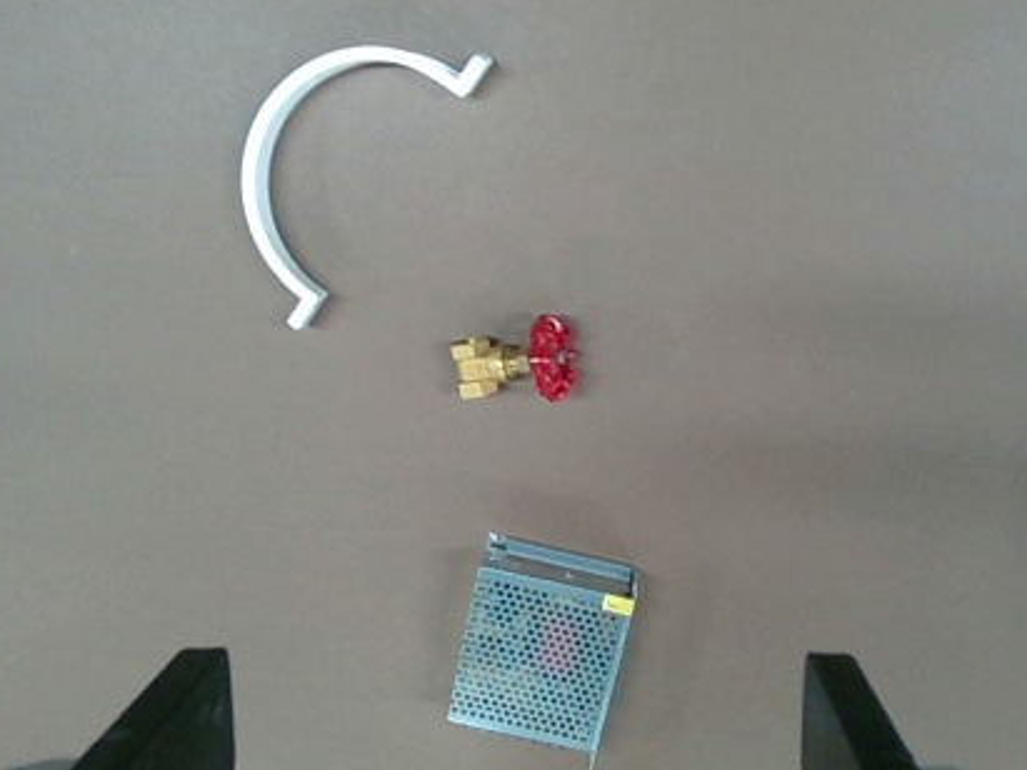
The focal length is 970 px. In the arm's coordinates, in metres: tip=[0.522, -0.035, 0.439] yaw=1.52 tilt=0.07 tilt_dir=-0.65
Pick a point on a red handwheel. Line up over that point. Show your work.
Red handwheel: pixel (550, 353)
Spot straight below the gripper: (589, 337)
Offset right in the image ≈ -0.021 m
Offset up in the image ≈ -0.003 m
Image right, in the arm's axes = (cos(yaw), sin(yaw)) = (cos(1.52), sin(1.52)) = (0.051, 0.999)
Image up, in the arm's axes = (-sin(yaw), cos(yaw)) = (-0.999, 0.051)
Move = offset right × image right + offset up × image up = -0.021 × (0.051, 0.999) + (-0.003) × (-0.999, 0.051) = (0.002, -0.021) m
Target = tip + move = (0.522, -0.035) + (0.002, -0.021) = (0.524, -0.056) m
Distance to move = √(0.002² + (-0.021)²) = 0.021 m
Lined up before moving (within 0.02 m)? 0.021 ≥ 0.02, so no
